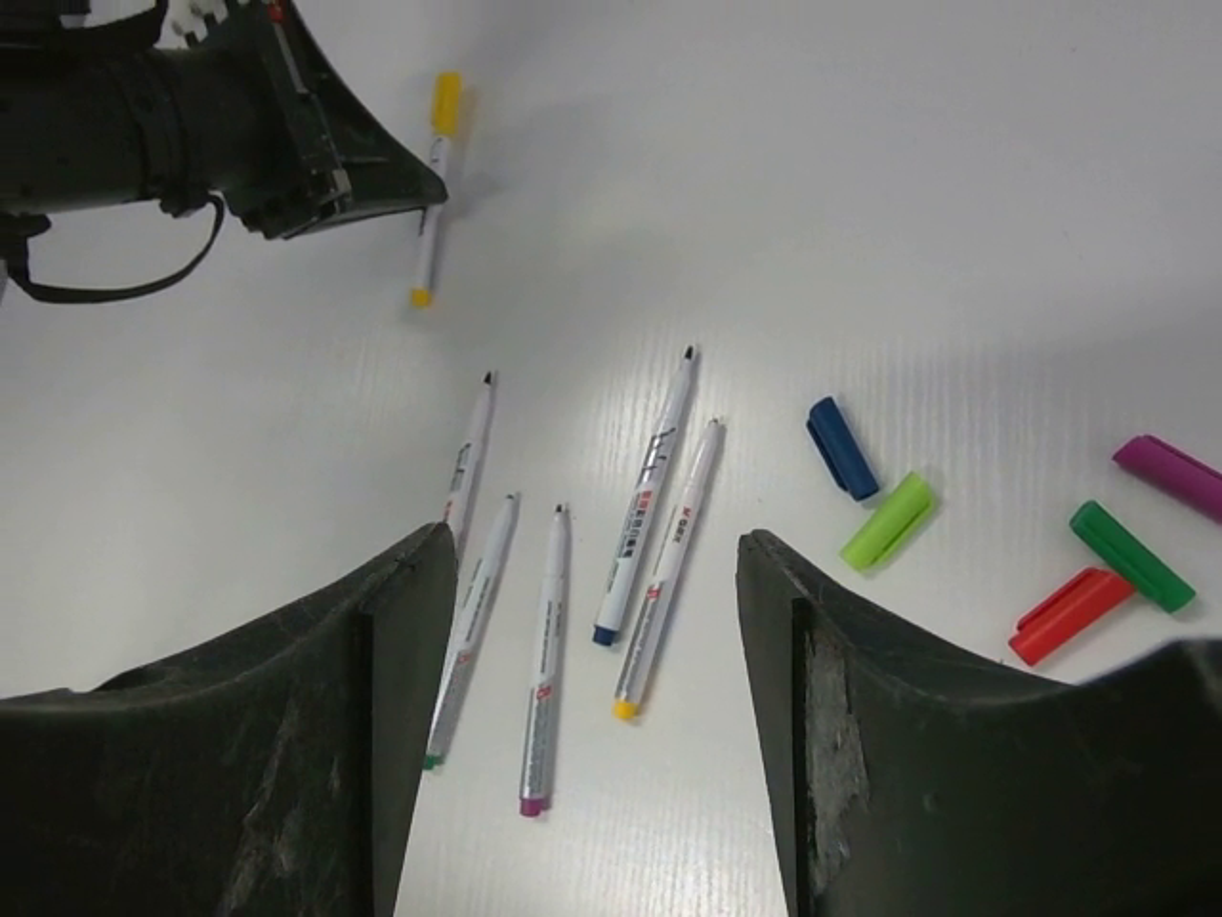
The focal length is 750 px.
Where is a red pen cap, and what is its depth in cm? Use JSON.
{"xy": [1096, 591], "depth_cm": 24.6}
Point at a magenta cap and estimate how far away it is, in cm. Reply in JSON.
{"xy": [1142, 457], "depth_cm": 24.8}
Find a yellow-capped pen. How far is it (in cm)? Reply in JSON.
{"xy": [447, 94], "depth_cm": 43.0}
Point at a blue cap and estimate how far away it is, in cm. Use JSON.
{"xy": [829, 430], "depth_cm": 29.3}
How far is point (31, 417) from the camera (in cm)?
54.9
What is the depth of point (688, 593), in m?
0.311
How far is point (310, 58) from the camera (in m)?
0.332
